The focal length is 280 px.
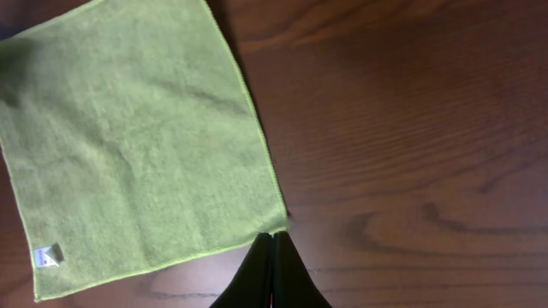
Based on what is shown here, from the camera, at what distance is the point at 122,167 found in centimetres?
30.6

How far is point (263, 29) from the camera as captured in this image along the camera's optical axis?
28.6 centimetres

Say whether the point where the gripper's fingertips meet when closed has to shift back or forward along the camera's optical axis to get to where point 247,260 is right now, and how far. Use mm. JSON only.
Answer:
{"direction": "back", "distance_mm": 21}

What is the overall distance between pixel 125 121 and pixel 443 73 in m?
0.33

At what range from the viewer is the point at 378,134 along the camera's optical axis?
273mm

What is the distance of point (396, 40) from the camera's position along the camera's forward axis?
0.886 ft

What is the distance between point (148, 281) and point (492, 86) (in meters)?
0.40

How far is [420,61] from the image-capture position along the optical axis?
268mm

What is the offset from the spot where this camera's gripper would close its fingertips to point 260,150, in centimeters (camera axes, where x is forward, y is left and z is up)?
(19.2, 1.1, 3.7)

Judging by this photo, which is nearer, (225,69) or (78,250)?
(225,69)

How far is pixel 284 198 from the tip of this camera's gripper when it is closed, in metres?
0.19

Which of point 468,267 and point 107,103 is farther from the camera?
point 107,103

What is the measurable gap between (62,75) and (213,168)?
20.8 centimetres

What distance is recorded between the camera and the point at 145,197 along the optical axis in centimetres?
30.2

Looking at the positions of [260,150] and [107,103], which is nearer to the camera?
[260,150]

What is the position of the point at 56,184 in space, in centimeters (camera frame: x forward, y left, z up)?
(31.7, 24.8, -3.7)

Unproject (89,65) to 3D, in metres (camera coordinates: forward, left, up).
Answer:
(0.311, 0.205, 0.099)

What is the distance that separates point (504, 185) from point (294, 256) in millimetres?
280

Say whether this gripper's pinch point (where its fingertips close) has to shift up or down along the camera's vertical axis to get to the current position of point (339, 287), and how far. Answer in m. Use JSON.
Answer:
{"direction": "down", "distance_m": 0.100}

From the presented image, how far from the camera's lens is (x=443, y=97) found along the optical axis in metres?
0.27

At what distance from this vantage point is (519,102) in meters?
0.26

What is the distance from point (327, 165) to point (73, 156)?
0.932ft

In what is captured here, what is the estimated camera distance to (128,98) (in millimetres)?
305

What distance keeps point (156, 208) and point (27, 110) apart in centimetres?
19.4

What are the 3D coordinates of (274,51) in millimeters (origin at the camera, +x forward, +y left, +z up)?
(285, -3, 104)
